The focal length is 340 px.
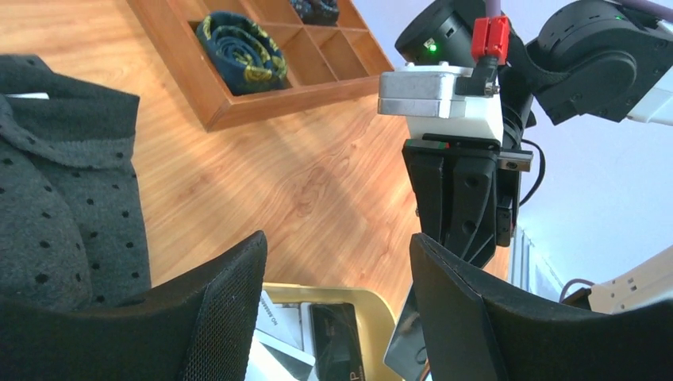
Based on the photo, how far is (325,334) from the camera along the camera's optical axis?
0.989 ft

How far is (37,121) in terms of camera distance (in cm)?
20.2

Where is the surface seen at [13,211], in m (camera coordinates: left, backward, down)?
(0.157, -0.162, 0.008)

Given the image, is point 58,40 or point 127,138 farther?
point 58,40

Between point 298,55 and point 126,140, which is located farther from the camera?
point 298,55

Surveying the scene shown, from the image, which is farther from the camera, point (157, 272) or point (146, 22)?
point (146, 22)

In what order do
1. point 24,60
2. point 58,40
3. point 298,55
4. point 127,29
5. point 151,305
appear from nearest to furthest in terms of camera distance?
point 151,305 → point 24,60 → point 58,40 → point 127,29 → point 298,55

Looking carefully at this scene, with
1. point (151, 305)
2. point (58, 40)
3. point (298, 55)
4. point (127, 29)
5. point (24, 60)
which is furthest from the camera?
point (298, 55)

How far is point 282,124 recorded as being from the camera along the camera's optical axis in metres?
0.396

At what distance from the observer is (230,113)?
312 millimetres

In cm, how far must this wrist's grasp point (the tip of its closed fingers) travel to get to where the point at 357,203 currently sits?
27.8

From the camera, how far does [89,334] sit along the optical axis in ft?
0.152

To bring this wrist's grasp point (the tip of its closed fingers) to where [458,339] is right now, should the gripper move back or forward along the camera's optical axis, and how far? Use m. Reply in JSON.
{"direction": "back", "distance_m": 0.061}

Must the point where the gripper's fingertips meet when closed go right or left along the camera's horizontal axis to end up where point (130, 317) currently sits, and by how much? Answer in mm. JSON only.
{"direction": "left", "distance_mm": 32}

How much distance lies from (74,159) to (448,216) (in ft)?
0.795

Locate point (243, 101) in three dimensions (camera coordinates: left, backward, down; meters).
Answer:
(0.088, -0.304, -0.082)

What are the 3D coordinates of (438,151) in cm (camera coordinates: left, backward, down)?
(-6.0, -21.6, -2.7)

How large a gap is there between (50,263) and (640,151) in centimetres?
81.1

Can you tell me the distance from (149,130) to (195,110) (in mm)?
49

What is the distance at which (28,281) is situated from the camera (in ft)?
0.476

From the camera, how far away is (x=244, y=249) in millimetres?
116

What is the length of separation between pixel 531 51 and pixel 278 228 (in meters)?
0.260

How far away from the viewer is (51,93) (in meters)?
0.212

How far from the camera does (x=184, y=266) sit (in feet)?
0.844

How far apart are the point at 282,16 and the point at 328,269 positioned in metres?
0.319

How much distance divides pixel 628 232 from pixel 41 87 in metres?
0.918

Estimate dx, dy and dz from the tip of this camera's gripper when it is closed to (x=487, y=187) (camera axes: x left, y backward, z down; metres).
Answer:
(-0.087, -0.053, -0.022)
